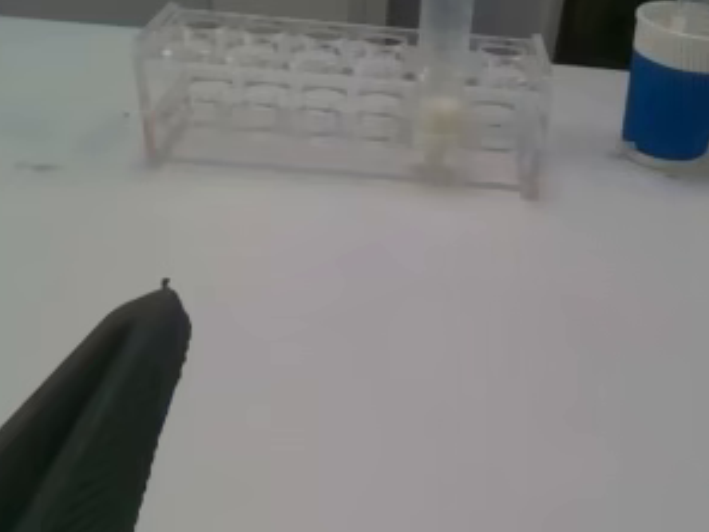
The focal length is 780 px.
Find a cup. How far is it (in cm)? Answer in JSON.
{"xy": [693, 46], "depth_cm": 46.1}
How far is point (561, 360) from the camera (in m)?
0.361
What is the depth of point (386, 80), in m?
0.457
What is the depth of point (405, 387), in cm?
33.8
